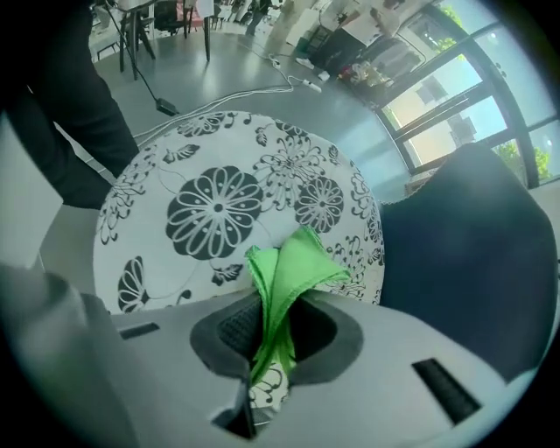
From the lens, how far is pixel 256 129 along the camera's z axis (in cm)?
15.3

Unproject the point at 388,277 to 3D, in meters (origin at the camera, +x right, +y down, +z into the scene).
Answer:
(0.204, 0.104, 0.194)

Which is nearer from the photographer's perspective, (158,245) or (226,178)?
(158,245)

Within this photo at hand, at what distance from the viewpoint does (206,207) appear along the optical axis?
0.119 metres

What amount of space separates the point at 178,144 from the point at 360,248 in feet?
0.922

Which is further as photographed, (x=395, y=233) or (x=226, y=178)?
(x=395, y=233)

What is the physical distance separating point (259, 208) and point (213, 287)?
0.303ft

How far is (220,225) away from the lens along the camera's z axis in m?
0.122

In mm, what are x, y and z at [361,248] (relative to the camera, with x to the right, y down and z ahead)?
(131, 42, 188)

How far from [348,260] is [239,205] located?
6.65 inches

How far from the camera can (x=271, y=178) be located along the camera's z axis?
155 millimetres

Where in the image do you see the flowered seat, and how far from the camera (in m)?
(201,210), 0.116 m

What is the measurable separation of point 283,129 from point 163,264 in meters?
0.216

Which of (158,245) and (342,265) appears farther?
(342,265)

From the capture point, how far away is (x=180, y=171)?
11.2 cm

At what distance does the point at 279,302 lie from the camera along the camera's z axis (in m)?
0.086

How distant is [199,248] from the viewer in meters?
0.110

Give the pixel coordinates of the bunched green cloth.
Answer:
(285, 270)

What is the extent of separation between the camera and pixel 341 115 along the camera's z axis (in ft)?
4.008
